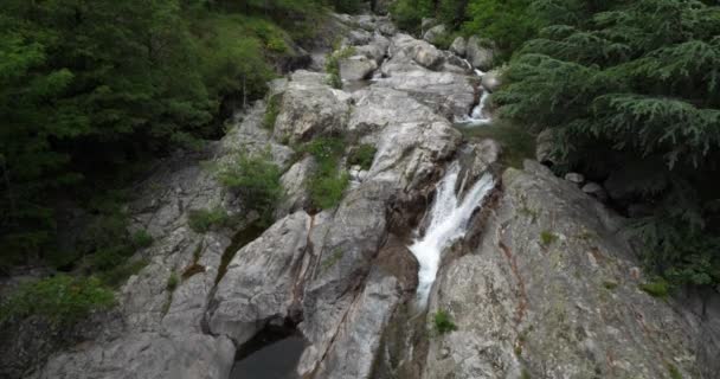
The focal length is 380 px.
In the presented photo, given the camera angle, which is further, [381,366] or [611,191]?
[611,191]

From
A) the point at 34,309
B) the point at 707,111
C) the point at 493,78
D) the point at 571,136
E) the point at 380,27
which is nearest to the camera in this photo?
the point at 707,111

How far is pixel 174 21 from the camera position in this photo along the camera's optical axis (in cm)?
1467

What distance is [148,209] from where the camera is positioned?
14125 millimetres

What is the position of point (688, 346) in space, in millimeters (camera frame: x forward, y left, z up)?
(8242, -7066, -3374)

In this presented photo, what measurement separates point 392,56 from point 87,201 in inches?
911

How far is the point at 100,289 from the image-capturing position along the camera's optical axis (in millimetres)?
10094

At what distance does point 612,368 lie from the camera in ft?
25.5

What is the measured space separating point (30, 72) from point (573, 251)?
50.2 ft

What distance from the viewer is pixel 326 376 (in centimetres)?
968

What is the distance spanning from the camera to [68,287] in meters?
9.78

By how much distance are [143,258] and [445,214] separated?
1000cm

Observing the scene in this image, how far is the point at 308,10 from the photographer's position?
3005cm

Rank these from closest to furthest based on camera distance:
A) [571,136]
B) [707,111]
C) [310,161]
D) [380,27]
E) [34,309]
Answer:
[707,111], [34,309], [571,136], [310,161], [380,27]

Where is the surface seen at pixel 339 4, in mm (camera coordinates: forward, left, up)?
(44500, 2406, 21515)

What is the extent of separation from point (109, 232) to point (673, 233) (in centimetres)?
1597

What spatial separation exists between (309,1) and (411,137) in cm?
2100

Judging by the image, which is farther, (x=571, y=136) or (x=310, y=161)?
(x=310, y=161)

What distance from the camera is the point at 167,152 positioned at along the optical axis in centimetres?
1681

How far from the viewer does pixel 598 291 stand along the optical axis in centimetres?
897

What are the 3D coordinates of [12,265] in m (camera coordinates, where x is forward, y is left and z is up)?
(11.21, 10.17, -2.23)

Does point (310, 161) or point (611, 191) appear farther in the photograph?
point (310, 161)

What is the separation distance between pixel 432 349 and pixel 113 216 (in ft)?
37.2
